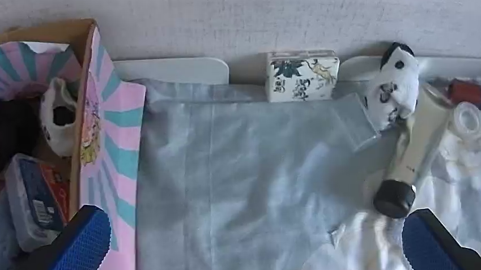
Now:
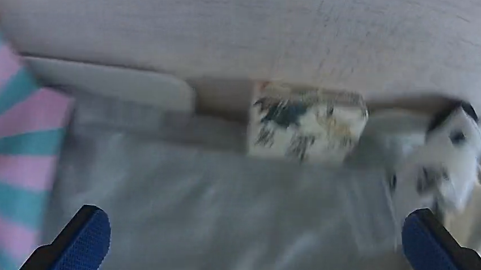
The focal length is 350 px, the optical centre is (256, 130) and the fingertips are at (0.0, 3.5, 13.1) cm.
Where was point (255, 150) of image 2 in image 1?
[275, 95]
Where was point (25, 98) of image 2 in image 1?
[117, 90]
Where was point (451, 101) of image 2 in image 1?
[391, 44]
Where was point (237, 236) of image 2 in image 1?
[274, 153]
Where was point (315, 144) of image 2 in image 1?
[311, 84]
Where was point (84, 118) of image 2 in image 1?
[155, 98]
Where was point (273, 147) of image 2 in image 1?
[286, 91]
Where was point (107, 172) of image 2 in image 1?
[180, 129]
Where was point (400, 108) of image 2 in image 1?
[361, 55]
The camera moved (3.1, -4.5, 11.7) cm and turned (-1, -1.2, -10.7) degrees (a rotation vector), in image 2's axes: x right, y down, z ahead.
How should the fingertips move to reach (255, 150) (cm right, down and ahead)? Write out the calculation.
Match in image 1: (275, 95)
Lens distortion: small
Corrected for the turn = (275, 95) rotated by (1, 1.2, 10.7) degrees = (289, 94)
Parallax in y = 94 − 150 = -56 px
Pixels from centre = 94 − 130 = -36 px
Depth = (focal length × move down − pixels from centre × move ahead) / parallax = (350 × (-4.5) − (-36) × 11.7) / (-56) = (-1575 − (-421.2)) / (-56) = -1153.8 / (-56) = 20.6 cm
Right of the camera = (x − centre x) × depth / focal length = (255 − 256) × 20.6 / 350 = -0.1 cm
Down from the camera = (y − centre y) × depth / focal length = (150 − 130) × 20.6 / 350 = 1.2 cm
From the fingertips = (right, down, depth) − fingertips = (-0.1, 1.2, 20.6) − (0.0, 3.5, 13.1) = (-0.1, -2.3, 7.5) cm
Would closing now pinch that exact spot? no
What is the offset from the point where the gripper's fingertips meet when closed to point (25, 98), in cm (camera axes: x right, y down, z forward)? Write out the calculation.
Match in image 1: (117, 90)
Lens distortion: too large to triangulate
Depth ≈ 19.2 cm
Right of the camera ≈ -15.1 cm
Down from the camera ≈ -2.1 cm
From the fingertips = (right, down, depth) − fingertips = (-15.1, -2.1, 19.2) − (0.0, 3.5, 13.1) = (-15.1, -5.6, 6.1) cm
Would closing now pinch that exact spot? no
